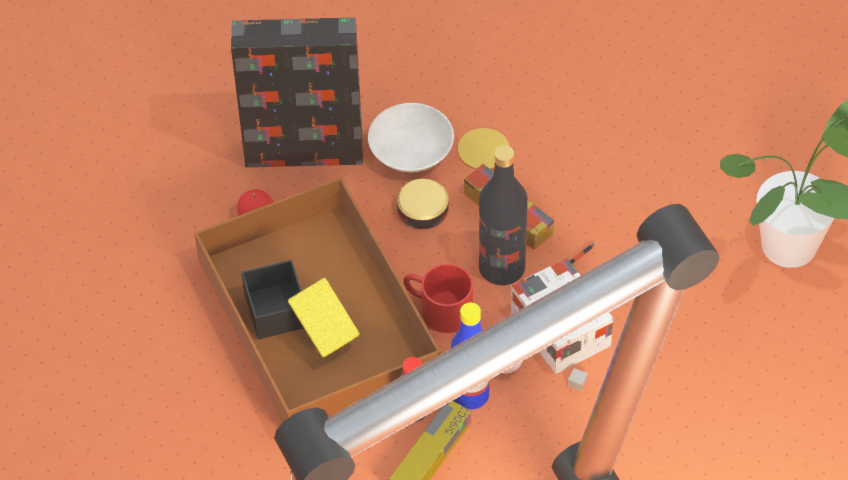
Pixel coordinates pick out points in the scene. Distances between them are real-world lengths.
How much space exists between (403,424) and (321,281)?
757mm

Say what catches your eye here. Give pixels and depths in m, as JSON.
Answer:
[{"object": "bottle", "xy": [502, 223], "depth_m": 3.796}, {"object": "block", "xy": [577, 379], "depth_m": 3.803}]

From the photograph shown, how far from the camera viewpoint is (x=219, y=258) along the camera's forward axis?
397.0 cm

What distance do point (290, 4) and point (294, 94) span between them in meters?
0.411

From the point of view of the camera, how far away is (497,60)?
4213mm

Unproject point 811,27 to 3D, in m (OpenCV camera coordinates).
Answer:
(0.679, -0.372, 4.247)

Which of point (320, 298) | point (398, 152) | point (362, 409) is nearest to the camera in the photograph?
point (362, 409)

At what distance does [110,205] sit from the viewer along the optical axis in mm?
4041

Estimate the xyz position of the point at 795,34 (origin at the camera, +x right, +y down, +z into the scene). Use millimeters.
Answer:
(649, -359, 4238)

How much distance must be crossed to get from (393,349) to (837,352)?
705 millimetres

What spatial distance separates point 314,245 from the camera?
13.067 ft

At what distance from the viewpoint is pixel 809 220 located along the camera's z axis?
3.858m

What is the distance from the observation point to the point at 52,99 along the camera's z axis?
4.176 metres

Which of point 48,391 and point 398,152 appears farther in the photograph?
point 398,152

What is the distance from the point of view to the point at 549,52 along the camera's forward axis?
4.222 metres

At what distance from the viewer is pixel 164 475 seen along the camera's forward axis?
373.5 cm

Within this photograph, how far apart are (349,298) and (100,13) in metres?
0.766

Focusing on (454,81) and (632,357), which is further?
(454,81)
